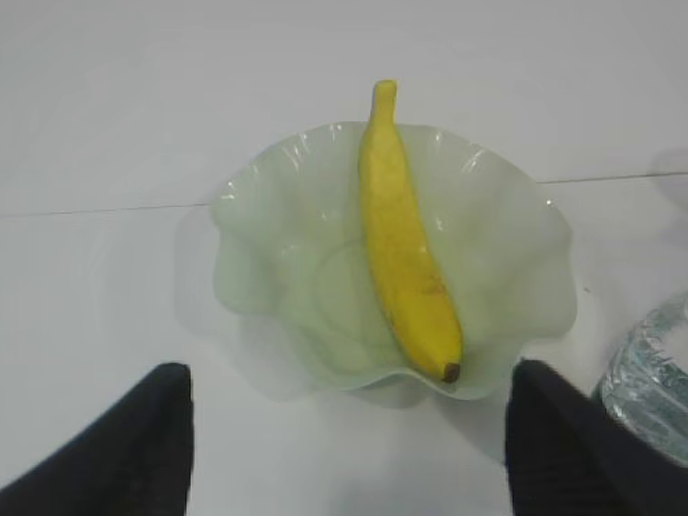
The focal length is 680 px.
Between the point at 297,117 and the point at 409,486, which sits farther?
the point at 297,117

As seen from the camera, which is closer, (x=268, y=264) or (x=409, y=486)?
(x=409, y=486)

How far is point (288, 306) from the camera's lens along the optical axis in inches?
16.72

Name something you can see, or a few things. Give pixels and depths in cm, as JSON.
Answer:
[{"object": "plate", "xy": [503, 282], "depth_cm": 43.3}]

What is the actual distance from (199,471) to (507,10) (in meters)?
0.57

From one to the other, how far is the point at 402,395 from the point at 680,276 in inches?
8.78

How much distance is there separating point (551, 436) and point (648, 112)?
580 mm

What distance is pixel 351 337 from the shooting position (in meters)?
0.42

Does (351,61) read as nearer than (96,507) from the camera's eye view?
No

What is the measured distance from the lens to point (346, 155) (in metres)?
0.47

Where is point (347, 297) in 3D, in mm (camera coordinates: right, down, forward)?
(2, 25, 437)

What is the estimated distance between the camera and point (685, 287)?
468mm

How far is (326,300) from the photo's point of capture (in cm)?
43.5

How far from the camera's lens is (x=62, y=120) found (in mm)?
538

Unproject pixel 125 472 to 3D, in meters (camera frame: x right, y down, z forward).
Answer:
(-0.028, 0.028, 0.089)

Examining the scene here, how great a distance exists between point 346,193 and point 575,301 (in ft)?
0.56

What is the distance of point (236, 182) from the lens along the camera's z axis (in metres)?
0.43

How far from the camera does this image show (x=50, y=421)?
0.37 m
